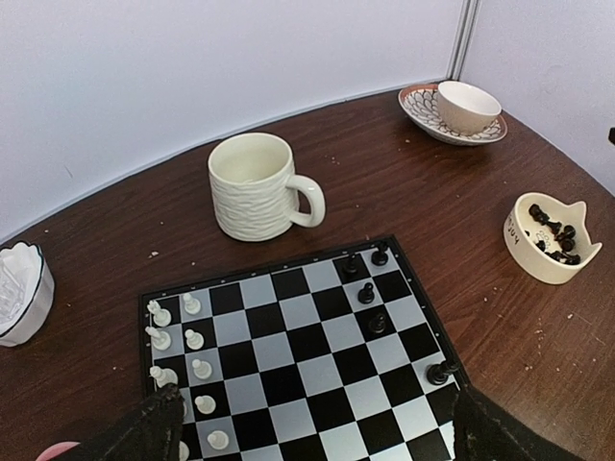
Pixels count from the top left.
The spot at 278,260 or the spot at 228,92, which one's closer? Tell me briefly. The spot at 278,260.
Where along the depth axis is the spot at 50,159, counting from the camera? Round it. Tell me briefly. The depth is 0.37 metres.
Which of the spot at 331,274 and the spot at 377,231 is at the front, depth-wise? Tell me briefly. The spot at 331,274 is closer to the camera.
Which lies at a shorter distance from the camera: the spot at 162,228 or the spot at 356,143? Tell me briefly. Should be the spot at 162,228.
